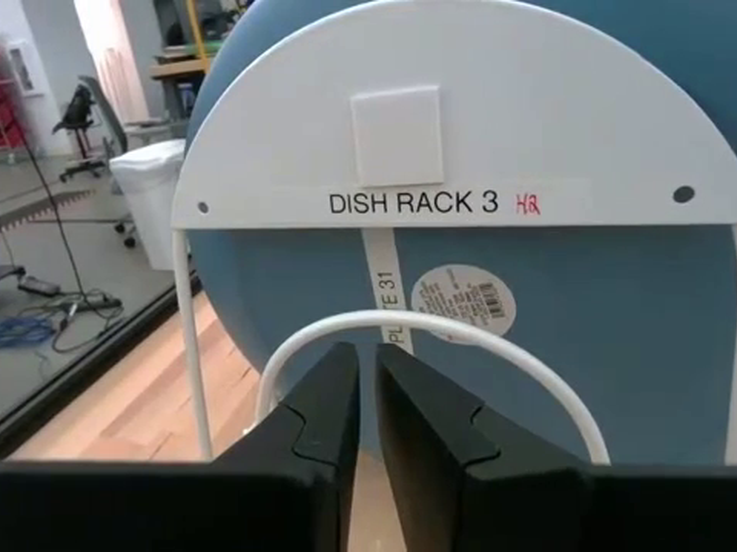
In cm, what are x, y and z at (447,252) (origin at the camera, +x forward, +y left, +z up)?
(16.7, -2.5, 0.8)

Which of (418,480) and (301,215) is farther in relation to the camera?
(301,215)

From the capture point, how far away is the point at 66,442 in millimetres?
339

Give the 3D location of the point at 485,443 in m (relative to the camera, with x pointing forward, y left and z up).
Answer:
(0.064, -0.015, -0.021)

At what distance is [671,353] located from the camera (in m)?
0.17

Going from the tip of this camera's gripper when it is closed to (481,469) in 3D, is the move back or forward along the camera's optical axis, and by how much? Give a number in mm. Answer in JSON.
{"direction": "back", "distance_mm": 52}

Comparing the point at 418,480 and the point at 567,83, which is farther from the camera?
the point at 567,83

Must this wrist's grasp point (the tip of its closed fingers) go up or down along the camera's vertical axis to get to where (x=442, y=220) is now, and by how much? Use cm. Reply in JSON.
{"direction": "up", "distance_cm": 3.7}

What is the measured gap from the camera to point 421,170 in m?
0.15

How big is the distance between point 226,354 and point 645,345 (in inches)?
13.09

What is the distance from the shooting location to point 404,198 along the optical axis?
0.15 metres

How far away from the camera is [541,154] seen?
141 mm

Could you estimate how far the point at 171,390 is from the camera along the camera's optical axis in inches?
14.93

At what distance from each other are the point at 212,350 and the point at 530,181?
1.147 ft

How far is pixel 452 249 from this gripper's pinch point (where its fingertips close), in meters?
0.07

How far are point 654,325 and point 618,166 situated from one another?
5.6 centimetres

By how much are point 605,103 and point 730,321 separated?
7.7 cm

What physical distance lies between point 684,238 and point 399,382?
0.351 feet

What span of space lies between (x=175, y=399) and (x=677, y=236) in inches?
13.40

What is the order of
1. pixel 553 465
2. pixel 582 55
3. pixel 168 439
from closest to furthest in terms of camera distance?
pixel 553 465, pixel 582 55, pixel 168 439

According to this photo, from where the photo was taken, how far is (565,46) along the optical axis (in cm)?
13.2

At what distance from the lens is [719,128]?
0.14m

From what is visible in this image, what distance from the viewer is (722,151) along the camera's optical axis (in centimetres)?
13.1

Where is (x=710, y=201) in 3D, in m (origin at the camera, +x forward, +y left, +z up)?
(0.134, -0.086, 0.019)

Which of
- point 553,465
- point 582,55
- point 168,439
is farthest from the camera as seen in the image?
point 168,439

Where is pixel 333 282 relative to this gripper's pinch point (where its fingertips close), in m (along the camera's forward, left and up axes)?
(0.078, 0.014, 0.018)

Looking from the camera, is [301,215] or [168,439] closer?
[301,215]
